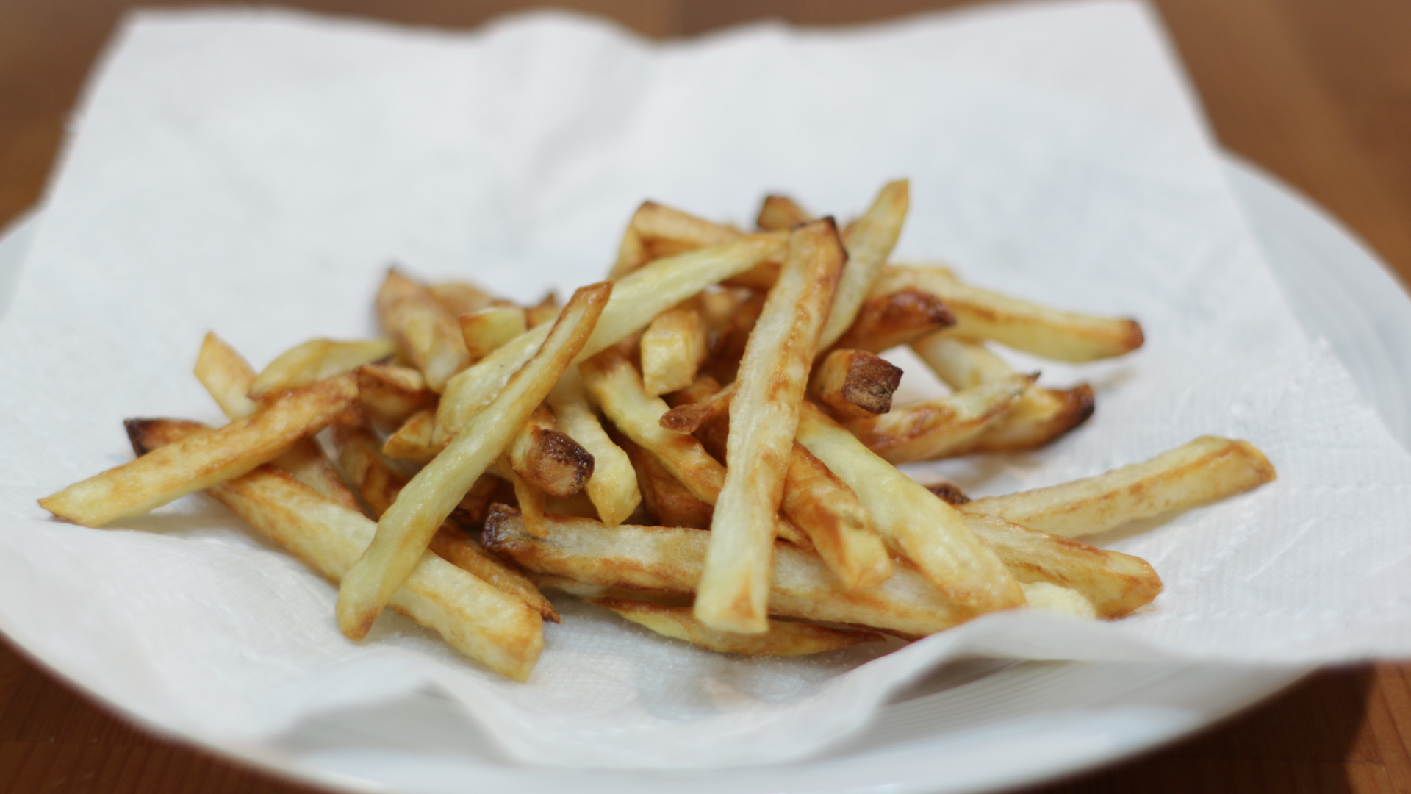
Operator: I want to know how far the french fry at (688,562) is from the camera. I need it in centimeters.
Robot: about 21.6 cm
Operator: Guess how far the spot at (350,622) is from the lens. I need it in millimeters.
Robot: about 215 mm
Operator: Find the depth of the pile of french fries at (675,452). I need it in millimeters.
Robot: about 221 mm
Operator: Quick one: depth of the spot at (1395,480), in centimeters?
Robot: about 23.5 cm
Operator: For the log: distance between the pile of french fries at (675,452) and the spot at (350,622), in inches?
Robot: about 2.3 in
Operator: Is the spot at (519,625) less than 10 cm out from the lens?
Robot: no
